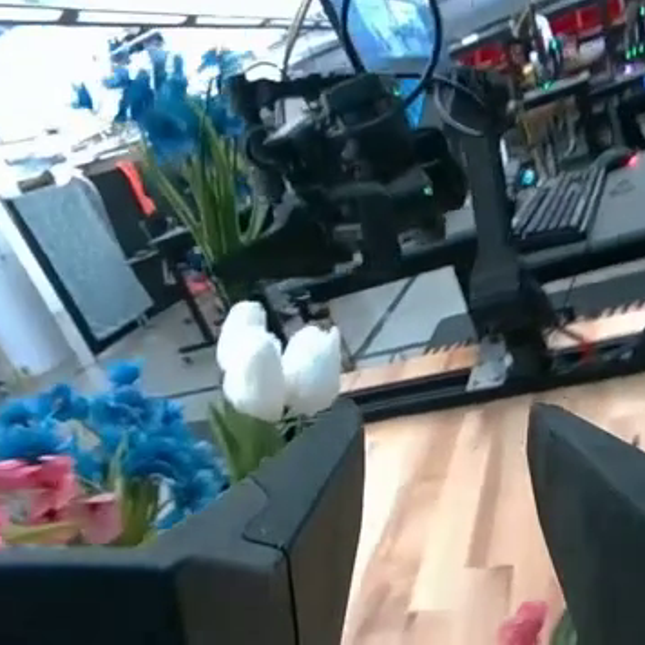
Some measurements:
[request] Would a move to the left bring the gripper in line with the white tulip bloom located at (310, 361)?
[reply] Yes
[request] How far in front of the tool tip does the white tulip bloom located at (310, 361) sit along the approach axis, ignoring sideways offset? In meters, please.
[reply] 0.177 m
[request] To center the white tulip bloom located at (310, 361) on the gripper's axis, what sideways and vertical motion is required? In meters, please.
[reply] Left by 0.053 m / down by 0.064 m
